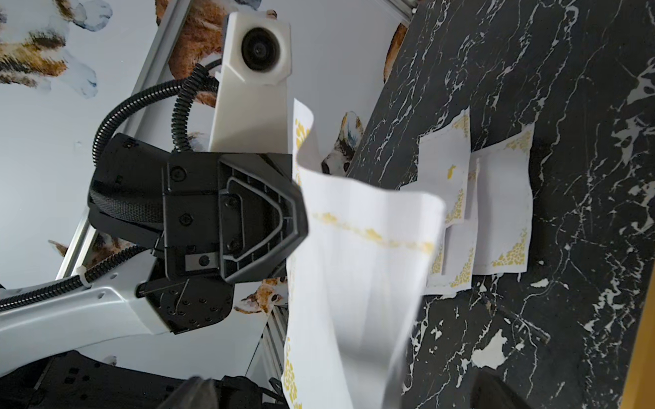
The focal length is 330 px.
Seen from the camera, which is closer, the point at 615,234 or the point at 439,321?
the point at 615,234

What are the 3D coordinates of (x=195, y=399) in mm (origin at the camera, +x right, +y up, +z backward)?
(-32, -44, -82)

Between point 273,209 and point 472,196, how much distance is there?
0.263 m

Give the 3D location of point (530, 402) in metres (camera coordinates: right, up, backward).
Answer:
(0.160, -0.145, -0.254)

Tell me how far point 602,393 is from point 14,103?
0.853m

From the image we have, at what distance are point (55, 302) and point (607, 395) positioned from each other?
0.426 metres

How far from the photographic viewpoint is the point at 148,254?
30.4cm

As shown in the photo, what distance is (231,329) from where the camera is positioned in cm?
78.8

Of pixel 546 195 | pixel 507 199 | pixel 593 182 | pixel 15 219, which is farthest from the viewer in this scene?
pixel 15 219

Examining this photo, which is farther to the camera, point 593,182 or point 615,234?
point 593,182

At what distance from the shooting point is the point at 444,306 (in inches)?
14.31

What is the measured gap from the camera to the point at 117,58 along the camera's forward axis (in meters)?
0.621

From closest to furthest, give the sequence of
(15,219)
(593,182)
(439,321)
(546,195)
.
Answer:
(593,182), (546,195), (439,321), (15,219)

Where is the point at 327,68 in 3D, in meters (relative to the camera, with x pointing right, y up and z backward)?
(0.003, 0.280, -0.737)

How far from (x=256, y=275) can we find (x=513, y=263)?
0.243m

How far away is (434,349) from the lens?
0.355m

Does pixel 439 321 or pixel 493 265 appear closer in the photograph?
pixel 493 265

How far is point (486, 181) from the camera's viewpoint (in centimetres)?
35.2

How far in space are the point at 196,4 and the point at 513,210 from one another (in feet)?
2.122

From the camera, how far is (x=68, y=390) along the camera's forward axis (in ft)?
1.198

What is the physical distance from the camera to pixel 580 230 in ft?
0.863

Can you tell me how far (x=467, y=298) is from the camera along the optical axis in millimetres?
340

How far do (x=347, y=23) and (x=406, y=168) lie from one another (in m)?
0.387
